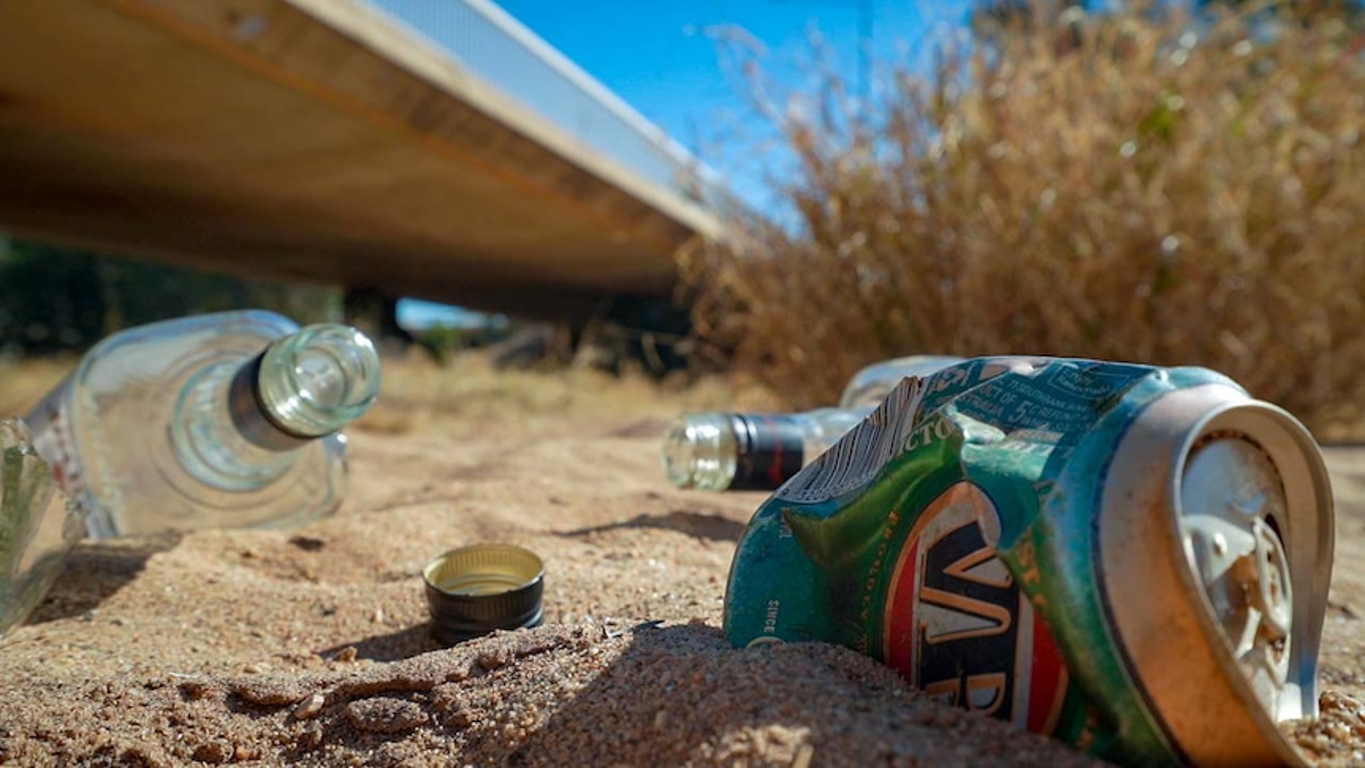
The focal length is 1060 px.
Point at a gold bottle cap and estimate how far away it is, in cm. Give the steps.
Position in the image: (483, 591)
Edges: (428, 604), (543, 575)
Apparent size = sqrt((543 - 428)^2 + (604 - 575)^2) = 119 px
Physical size: about 3.3 cm
Distance from the camera = focal length * physical size / apparent size = 1060 * 3.3 / 119 = 29.4 cm
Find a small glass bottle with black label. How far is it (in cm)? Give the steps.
Position in the image: (778, 434)
Edges: (667, 475), (961, 358)
Apparent size = sqrt((961 - 667)^2 + (475 - 358)^2) = 316 px
Physical size: about 10.6 cm
Distance from the camera = focal length * physical size / apparent size = 1060 * 10.6 / 316 = 35.6 cm
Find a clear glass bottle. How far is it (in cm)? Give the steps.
Position in the image: (208, 425)
Edges: (43, 453), (376, 393)
Apparent size = sqrt((376 - 43)^2 + (453 - 393)^2) = 338 px
Physical size: about 11.4 cm
Distance from the camera = focal length * physical size / apparent size = 1060 * 11.4 / 338 = 35.8 cm
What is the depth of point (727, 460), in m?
0.348
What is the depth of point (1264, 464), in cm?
19.3
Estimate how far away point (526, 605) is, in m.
0.287
